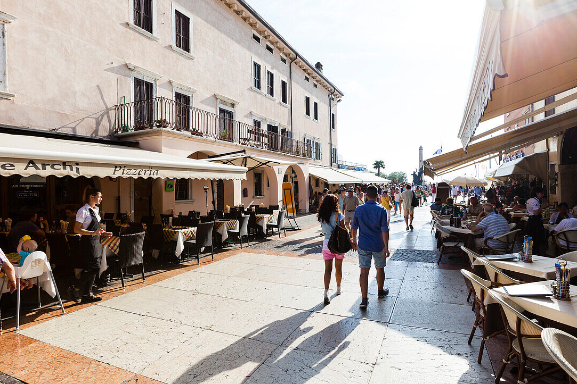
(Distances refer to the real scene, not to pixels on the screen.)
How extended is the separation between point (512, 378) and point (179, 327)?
3.77 metres

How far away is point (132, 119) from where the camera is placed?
11.0 meters

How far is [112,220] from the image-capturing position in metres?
7.61

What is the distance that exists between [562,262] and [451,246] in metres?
4.36

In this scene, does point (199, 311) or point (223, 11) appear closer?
point (199, 311)

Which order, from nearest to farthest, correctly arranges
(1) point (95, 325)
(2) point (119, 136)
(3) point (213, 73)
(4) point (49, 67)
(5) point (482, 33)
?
(5) point (482, 33) < (1) point (95, 325) < (4) point (49, 67) < (2) point (119, 136) < (3) point (213, 73)

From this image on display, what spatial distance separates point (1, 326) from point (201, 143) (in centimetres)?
866

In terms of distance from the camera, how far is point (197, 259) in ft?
25.7

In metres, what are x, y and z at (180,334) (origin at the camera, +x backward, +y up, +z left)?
(-3.89, -1.82, 1.37)

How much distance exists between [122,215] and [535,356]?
31.1 feet

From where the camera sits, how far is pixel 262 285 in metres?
5.85

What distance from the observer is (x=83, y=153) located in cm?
547

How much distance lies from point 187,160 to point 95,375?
17.7ft

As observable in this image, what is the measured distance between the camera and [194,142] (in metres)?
11.5

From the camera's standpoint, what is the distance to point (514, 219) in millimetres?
9442

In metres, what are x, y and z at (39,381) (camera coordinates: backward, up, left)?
(-2.99, -1.84, 2.43)

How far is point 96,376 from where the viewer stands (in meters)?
3.06

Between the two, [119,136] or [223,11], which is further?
[223,11]

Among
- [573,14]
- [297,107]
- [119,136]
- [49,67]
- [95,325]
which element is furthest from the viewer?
[297,107]

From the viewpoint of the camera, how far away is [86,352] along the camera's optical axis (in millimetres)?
3495

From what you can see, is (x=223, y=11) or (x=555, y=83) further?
(x=223, y=11)

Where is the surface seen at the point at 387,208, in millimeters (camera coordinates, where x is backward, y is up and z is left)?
(-13773, -755, -4464)

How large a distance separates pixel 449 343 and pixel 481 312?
0.52 m
